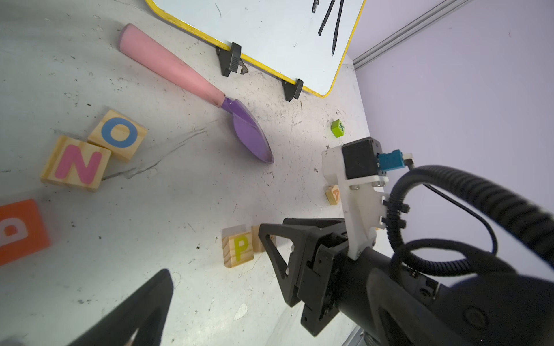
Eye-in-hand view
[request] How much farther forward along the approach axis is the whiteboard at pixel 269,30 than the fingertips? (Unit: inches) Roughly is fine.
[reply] 11 inches
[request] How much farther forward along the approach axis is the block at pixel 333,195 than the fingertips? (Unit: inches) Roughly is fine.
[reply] 10 inches
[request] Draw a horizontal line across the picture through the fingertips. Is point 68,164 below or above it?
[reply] above
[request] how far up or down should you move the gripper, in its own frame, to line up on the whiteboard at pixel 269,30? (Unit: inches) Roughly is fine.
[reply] 5 inches up
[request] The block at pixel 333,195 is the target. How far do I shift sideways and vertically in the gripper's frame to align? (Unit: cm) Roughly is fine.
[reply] 12 centimetres right, 13 centimetres down
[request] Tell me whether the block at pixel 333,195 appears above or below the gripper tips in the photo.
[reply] above
